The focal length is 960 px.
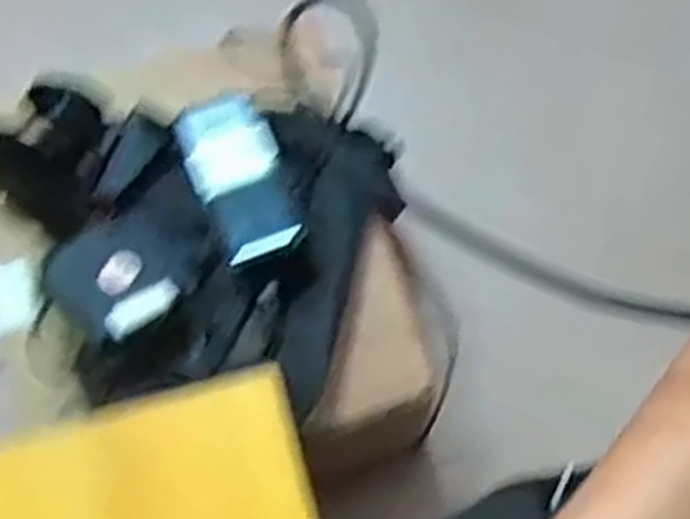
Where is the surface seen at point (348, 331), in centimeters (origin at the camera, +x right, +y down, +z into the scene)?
(0.2, 5.1, 66.9)

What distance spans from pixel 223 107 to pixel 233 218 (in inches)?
3.18

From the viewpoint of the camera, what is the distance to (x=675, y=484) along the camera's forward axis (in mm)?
288

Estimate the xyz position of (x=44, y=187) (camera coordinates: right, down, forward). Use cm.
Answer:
(-20.1, -4.8, 66.0)

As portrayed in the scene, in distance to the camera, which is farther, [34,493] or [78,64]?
[78,64]

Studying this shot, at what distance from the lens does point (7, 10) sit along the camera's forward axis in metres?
1.12

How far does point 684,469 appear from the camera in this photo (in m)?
0.29

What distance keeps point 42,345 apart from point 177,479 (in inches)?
11.85

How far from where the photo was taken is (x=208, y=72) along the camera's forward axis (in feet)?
2.51

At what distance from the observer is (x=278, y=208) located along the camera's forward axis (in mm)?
655

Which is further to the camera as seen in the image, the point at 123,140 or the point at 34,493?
the point at 123,140

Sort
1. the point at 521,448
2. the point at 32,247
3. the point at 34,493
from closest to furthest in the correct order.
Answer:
1. the point at 34,493
2. the point at 32,247
3. the point at 521,448

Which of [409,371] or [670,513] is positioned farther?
[409,371]

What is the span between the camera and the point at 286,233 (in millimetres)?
654

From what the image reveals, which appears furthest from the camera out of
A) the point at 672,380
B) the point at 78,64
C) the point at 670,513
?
the point at 78,64

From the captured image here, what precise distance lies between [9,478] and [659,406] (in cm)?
24.9

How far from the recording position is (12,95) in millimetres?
1113

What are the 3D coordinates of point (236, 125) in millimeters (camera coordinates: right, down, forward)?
(-74, -92, 667)

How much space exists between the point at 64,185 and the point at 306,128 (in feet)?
0.56

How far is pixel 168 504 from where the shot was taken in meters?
0.37

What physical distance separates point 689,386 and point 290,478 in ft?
0.50

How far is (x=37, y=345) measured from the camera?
0.64 metres

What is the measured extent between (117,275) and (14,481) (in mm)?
263
